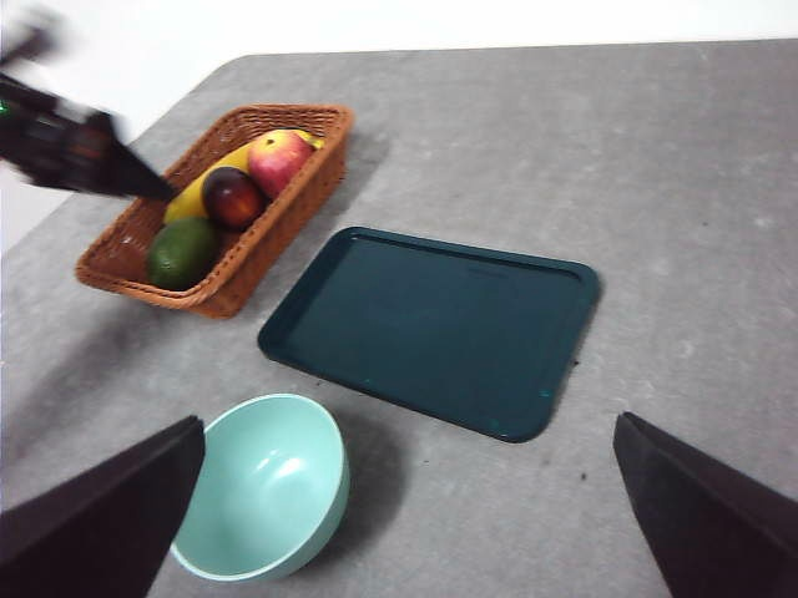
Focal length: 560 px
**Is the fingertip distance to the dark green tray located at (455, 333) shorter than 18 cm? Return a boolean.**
false

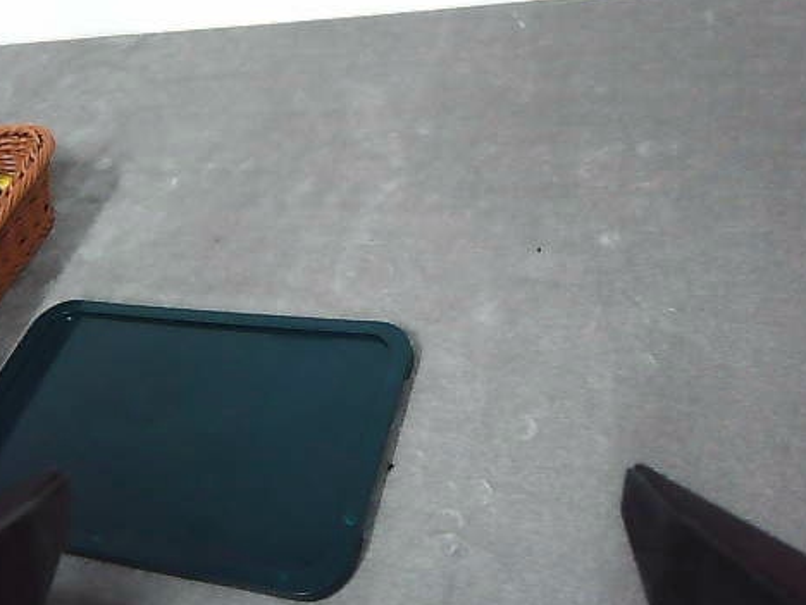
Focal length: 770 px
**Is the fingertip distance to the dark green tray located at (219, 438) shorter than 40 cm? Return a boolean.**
true

